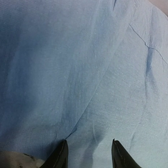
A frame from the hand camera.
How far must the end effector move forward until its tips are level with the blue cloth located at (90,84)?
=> 3.9 cm forward.
